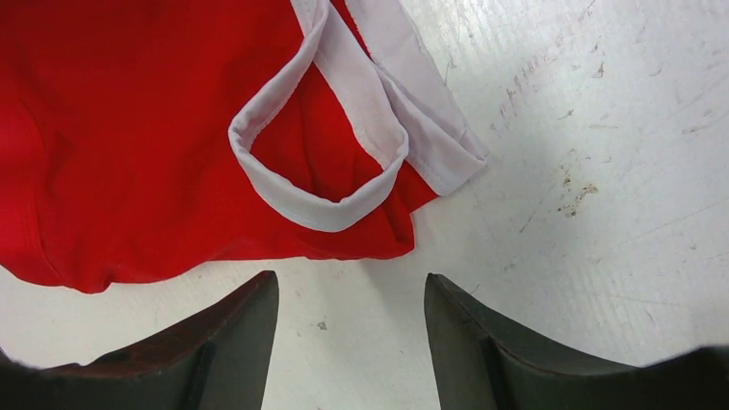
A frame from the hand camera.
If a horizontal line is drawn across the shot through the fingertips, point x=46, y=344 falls below it.
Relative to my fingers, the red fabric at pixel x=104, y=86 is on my left.
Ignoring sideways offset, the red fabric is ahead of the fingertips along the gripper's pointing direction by 7.6 centimetres.
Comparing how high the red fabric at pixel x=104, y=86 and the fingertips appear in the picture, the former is higher.
